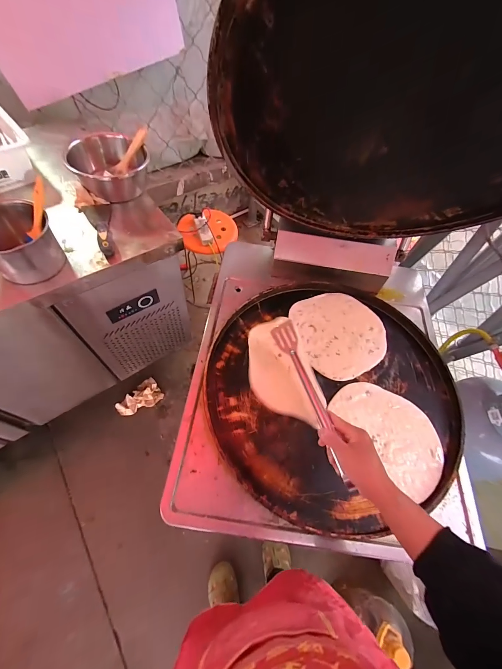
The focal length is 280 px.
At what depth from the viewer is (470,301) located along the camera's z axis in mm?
1112

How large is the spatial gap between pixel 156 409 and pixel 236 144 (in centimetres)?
111.5

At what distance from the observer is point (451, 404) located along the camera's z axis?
0.643 metres

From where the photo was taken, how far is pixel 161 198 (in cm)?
148.4

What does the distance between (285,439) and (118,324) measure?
628 millimetres

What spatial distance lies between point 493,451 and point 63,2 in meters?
1.934

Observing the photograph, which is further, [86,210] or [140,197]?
[140,197]

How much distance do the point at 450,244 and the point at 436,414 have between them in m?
0.751

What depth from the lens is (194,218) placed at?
127.4 centimetres

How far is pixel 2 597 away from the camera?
0.980 metres

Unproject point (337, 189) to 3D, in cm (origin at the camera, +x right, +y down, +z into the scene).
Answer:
(18.7, -31.5, 60.7)

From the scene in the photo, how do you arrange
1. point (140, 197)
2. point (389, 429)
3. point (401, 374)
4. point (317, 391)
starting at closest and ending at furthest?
point (317, 391), point (389, 429), point (401, 374), point (140, 197)

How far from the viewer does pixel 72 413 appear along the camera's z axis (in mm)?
1195

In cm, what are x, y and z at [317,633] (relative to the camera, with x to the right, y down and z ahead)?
(10.2, 45.4, 42.7)

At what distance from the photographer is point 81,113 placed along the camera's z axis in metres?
1.025

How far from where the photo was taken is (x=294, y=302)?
0.758 metres

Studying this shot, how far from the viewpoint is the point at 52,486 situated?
1.114 metres

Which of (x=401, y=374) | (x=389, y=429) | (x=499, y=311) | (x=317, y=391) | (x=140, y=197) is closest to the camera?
(x=317, y=391)

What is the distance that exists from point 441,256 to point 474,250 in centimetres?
22.7

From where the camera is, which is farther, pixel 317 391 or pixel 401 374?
pixel 401 374

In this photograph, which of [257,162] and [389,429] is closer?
[257,162]

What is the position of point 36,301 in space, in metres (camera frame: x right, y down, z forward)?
(-0.490, -0.075, 0.641)

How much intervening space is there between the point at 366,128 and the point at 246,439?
636 millimetres
